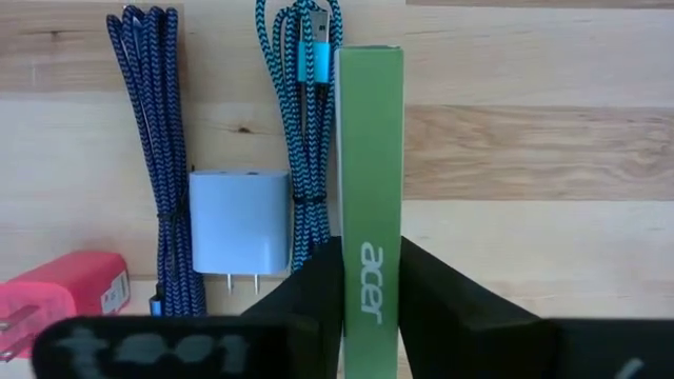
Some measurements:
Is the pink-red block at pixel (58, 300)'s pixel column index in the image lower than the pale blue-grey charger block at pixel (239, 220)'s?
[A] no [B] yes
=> [B]
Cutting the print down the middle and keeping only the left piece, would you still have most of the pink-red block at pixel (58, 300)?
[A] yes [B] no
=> [A]
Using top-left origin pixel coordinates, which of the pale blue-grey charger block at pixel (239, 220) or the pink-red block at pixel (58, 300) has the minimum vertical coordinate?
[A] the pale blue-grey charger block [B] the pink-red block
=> [A]
